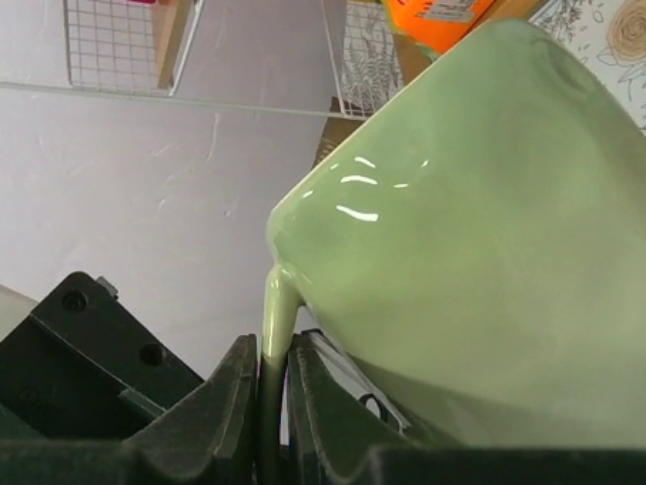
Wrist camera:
In three-dimensional space, how far apart are the surface at column 395, row 27 and the surface at column 176, row 345? Use m.
Answer: 0.466
Distance between the surface at column 27, row 201 and the surface at column 274, row 298 please
Use m.
Answer: 0.576
how far away is the surface at column 274, row 298 from the camera in this shot
Use m.
Answer: 0.128
